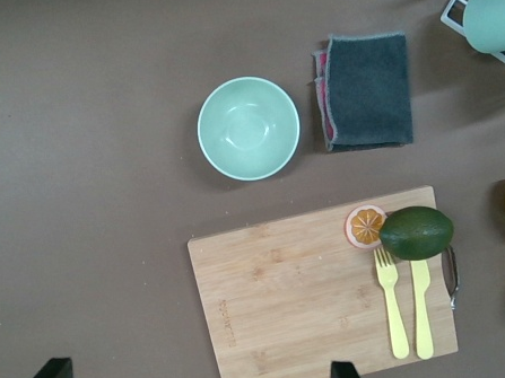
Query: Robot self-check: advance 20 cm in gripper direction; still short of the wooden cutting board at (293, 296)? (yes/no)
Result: Yes
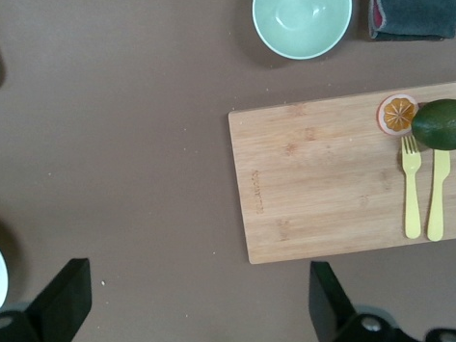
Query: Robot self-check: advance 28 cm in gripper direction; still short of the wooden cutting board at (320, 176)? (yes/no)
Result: Yes
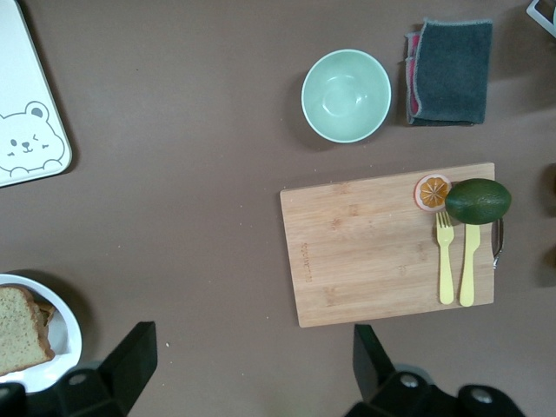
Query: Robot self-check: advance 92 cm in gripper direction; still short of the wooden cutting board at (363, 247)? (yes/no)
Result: No
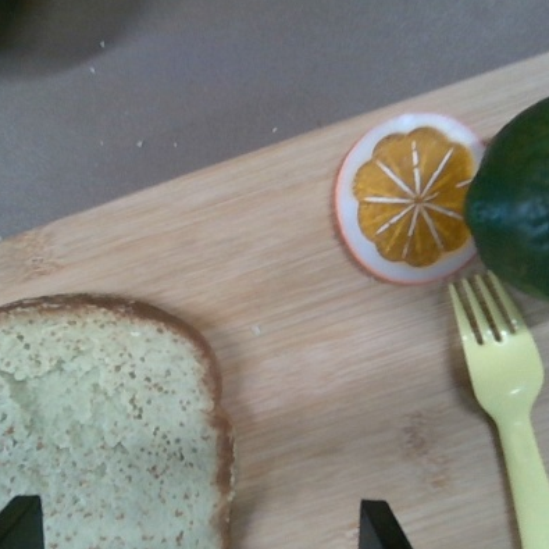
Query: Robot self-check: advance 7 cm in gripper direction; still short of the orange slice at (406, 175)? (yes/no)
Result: No
